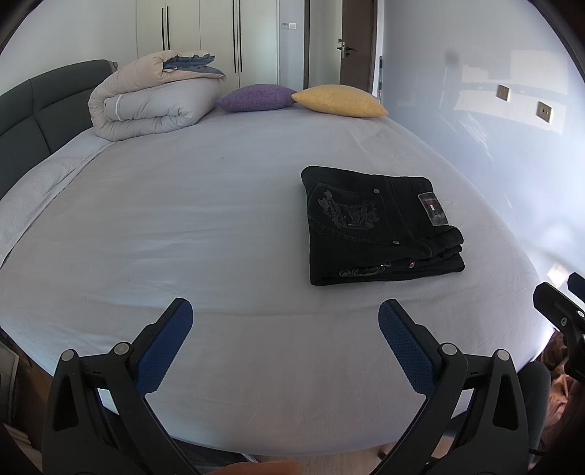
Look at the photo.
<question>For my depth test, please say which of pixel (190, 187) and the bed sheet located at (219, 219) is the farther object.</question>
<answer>pixel (190, 187)</answer>
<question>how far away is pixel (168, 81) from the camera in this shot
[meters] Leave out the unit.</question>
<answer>0.676</answer>
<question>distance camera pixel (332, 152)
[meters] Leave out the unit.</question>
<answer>0.516</answer>
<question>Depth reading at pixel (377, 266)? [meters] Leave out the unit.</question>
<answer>0.255</answer>
